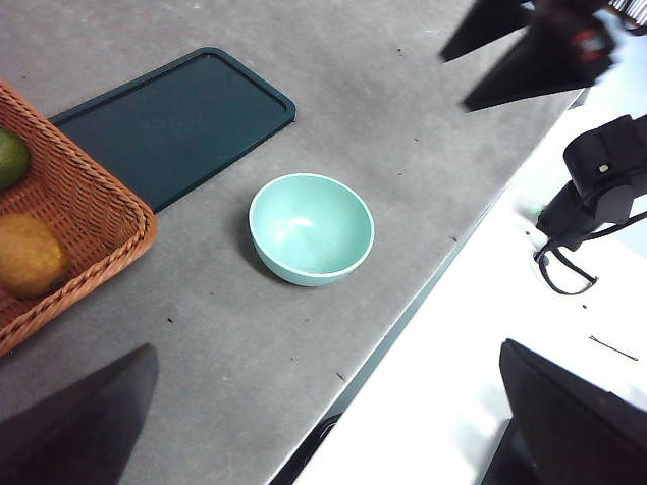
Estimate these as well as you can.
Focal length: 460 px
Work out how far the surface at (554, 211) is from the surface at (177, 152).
17.1 inches
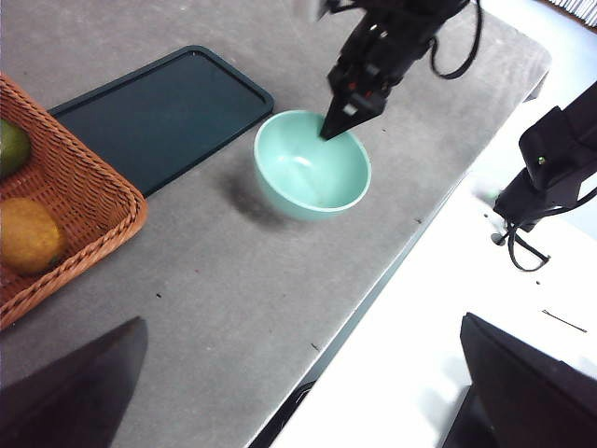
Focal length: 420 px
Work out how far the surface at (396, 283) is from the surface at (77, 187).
13.6 inches
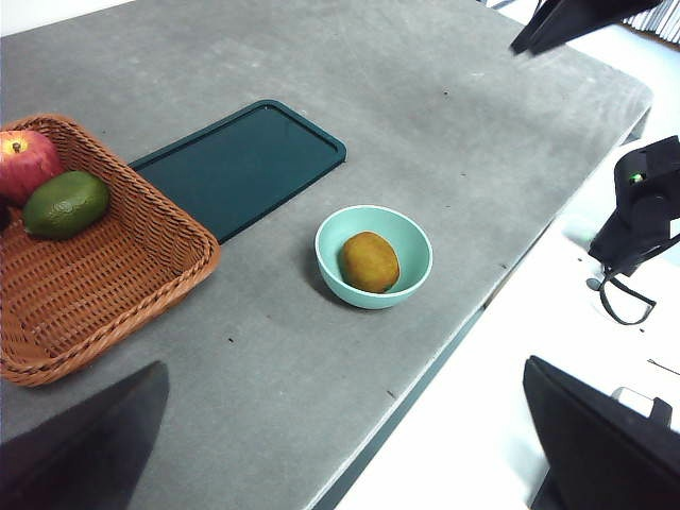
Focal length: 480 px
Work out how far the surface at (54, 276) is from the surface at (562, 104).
30.8 inches
